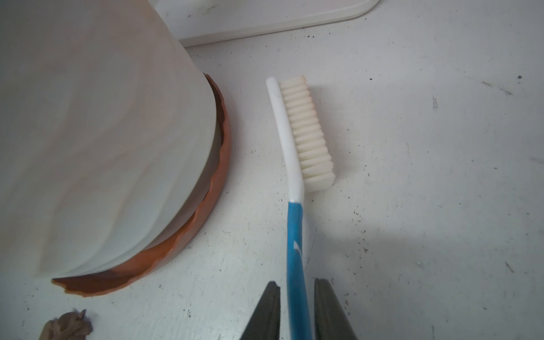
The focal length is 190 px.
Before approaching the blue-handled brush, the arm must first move 1.4 cm to the right and 3.9 cm up.
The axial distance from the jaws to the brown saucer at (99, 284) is 3.0 cm.
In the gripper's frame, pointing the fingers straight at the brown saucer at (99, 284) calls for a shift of 13.9 cm to the left and 4.2 cm down.
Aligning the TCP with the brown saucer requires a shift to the left.
